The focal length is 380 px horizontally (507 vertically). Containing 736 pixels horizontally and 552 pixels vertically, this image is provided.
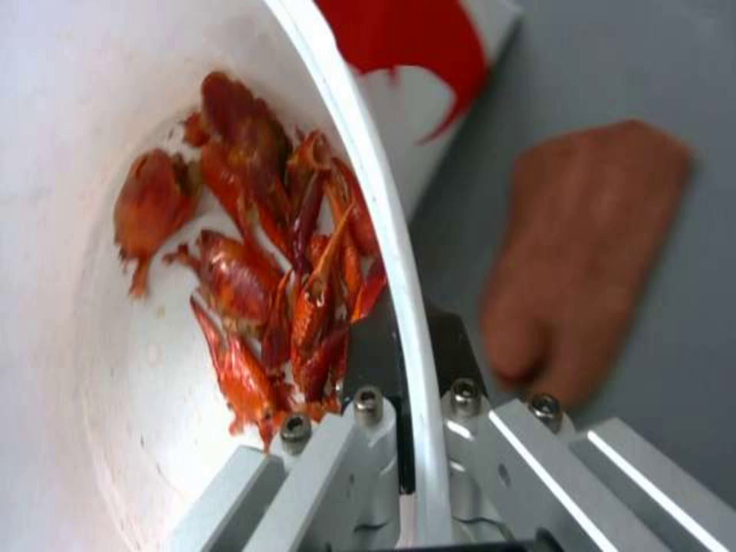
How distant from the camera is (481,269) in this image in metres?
0.433

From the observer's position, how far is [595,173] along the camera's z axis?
11.81 inches

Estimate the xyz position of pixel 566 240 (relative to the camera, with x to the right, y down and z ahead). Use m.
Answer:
(0.161, -0.022, 0.305)

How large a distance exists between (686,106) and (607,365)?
0.163 meters

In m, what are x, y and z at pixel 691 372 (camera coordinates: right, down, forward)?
(0.242, 0.054, 0.280)

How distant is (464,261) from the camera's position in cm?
45.3

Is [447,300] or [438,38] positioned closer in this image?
[438,38]

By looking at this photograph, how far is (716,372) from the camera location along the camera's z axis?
0.882ft

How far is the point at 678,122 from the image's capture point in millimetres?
292

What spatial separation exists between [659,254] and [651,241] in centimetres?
2.6

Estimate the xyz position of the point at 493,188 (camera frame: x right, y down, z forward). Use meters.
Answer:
(0.141, -0.075, 0.425)

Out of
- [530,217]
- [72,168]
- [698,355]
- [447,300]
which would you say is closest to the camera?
[72,168]

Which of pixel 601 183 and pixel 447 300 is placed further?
pixel 447 300

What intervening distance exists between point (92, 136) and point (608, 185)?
1.109 feet

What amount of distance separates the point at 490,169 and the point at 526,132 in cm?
4.9

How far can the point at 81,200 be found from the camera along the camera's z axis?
19.1cm

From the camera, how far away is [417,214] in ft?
1.699

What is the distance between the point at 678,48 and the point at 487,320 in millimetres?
225

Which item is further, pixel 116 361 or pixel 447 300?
pixel 447 300

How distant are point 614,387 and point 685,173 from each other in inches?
5.47

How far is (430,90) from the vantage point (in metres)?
0.381

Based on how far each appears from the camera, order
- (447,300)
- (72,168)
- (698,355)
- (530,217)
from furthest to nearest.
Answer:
(447,300)
(530,217)
(698,355)
(72,168)

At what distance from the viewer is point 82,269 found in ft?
0.658
